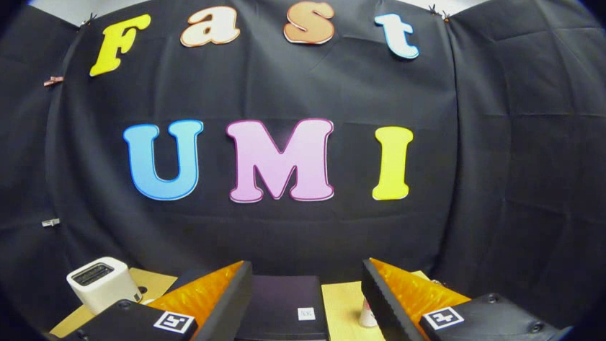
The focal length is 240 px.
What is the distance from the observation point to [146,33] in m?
0.672

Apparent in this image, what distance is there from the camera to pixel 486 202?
77.3cm

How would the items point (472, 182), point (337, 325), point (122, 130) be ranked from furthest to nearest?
point (472, 182) → point (122, 130) → point (337, 325)

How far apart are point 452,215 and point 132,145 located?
1379 millimetres

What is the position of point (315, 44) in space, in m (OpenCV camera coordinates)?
(0.048, -0.538, 0.763)

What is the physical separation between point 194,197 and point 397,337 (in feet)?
2.689

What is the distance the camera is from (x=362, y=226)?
2.772 ft

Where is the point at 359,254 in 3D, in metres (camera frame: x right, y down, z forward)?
(0.220, 0.376, 0.854)

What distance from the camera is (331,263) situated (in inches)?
33.23

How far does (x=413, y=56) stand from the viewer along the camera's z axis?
807mm

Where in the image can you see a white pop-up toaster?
[101, 282]

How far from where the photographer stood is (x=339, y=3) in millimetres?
749

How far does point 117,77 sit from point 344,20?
97.4 centimetres

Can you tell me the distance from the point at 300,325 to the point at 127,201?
2.691ft

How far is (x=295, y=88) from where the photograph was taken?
30.40 inches

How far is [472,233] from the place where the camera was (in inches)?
32.03

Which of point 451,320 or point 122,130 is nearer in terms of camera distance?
point 451,320

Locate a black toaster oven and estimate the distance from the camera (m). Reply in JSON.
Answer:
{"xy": [283, 322], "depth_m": 0.317}

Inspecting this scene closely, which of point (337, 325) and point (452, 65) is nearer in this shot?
point (337, 325)
